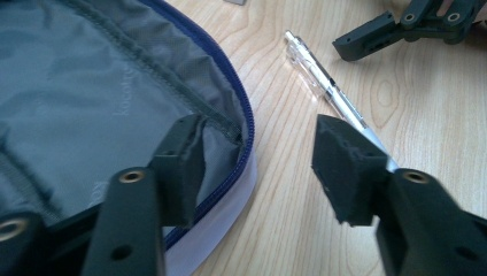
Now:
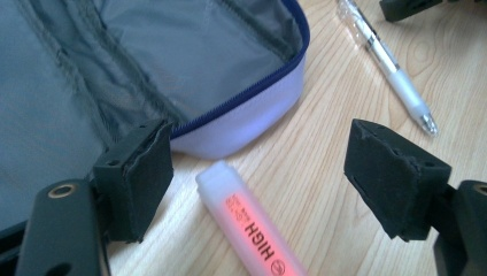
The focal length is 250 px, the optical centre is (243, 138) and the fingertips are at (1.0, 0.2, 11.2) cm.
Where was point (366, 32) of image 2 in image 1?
[323, 81]
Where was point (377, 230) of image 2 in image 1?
out of view
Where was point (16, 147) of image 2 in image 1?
out of view
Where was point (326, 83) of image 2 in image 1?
[285, 154]
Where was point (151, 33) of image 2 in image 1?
[51, 124]
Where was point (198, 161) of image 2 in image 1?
out of view
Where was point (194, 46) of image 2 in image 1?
[113, 134]
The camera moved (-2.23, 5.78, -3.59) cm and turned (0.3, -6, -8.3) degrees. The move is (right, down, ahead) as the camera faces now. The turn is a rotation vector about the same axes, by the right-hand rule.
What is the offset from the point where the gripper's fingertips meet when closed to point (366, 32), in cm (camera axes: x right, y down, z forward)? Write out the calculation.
Match in image 1: (323, 81)
Lens distortion: small
Corrected for the turn = (323, 81) rotated by (-0.3, 6, 8.3) degrees = (361, 95)
Parallax in y = 95 - 32 = 63 px
Pixels from centre = 95 - 138 = -43 px
Depth = (focal length * move down - pixels from centre * move ahead) / parallax = (250 * 5.78 - (-43) * (-3.59)) / 63 = (1445 - 154.37) / 63 = 1290.63 / 63 = 20.5 cm
Right of the camera = (x - centre x) * depth / focal length = (366 - 243) * 20.5 / 250 = 10.1 cm
Down from the camera = (y - centre y) * depth / focal length = (32 - 138) * 20.5 / 250 = -8.7 cm
Offset = (right, down, depth) - fingertips = (10.1, -8.7, 20.5) - (1.0, 0.2, 11.2) = (9.1, -8.9, 9.3) cm
Between the fingers? no
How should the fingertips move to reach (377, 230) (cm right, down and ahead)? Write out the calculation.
Match in image 1: out of view, so can't triangulate
Estimated depth ~ 14.8 cm
Right of the camera = (x - centre x) * depth / focal length = (377 - 243) * 14.8 / 250 = 7.9 cm
Down from the camera = (y - centre y) * depth / focal length = (230 - 138) * 14.8 / 250 = 5.4 cm
Offset = (right, down, depth) - fingertips = (7.9, 5.4, 14.8) - (1.0, 0.2, 11.2) = (6.9, 5.2, 3.6) cm
Between the fingers? no
